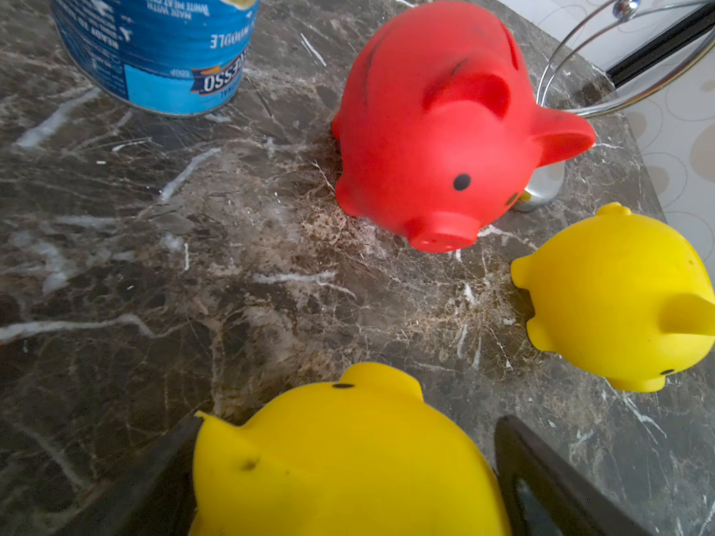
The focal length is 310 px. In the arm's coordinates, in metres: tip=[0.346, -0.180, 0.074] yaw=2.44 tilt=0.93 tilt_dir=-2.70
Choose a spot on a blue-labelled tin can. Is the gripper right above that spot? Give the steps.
Blue-labelled tin can: at (155, 39)
Going straight down, the gripper lands at: (347, 433)
Offset right in the image ~ -0.075 m
Offset up in the image ~ 0.133 m
Image right, in the arm's axes = (cos(yaw), sin(yaw)) = (cos(2.44), sin(2.44)) = (-0.764, 0.645)
Image up, in the arm's axes = (-sin(yaw), cos(yaw)) = (-0.645, -0.764)
Move = offset right * image right + offset up * image up = -0.075 * (-0.764, 0.645) + 0.133 * (-0.645, -0.764) = (-0.028, -0.150) m
Goal = tip + move = (0.346, -0.180) + (-0.028, -0.150) = (0.318, -0.330) m
Length of the move = sqrt((-0.028)**2 + (-0.150)**2) = 0.153 m
Lined up (within 0.02 m)? 0.153 >= 0.02, so no
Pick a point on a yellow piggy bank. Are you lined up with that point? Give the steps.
Yellow piggy bank: at (634, 317)
Going straight down, the gripper lands at: (347, 433)
Offset right in the image ~ 0.197 m
Offset up in the image ~ 0.047 m
Image right, in the arm's axes = (cos(yaw), sin(yaw)) = (cos(2.44), sin(2.44)) = (-0.764, 0.645)
Image up, in the arm's axes = (-sin(yaw), cos(yaw)) = (-0.645, -0.764)
Move = offset right * image right + offset up * image up = 0.197 * (-0.764, 0.645) + 0.047 * (-0.645, -0.764) = (-0.181, 0.091) m
Goal = tip + move = (0.346, -0.180) + (-0.181, 0.091) = (0.165, -0.089) m
Length of the move = sqrt((-0.181)**2 + 0.091**2) = 0.203 m
Lined up (within 0.02 m)? 0.203 >= 0.02, so no
